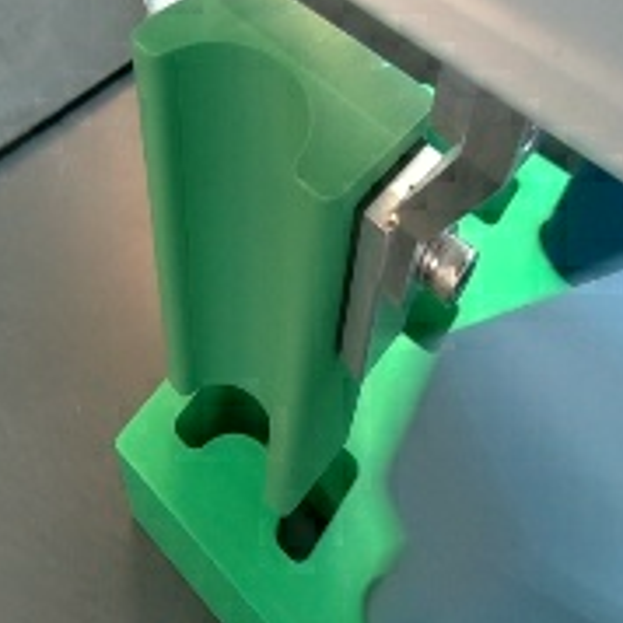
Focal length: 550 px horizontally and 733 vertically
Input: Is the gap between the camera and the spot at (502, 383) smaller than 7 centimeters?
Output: no
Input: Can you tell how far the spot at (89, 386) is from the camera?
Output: 25.7 centimeters
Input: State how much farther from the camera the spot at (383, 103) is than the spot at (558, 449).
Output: 2.4 centimeters
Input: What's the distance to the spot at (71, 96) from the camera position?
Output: 34.6 centimeters
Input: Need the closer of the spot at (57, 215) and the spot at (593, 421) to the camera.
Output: the spot at (593, 421)
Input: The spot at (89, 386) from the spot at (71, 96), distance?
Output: 16.8 centimeters
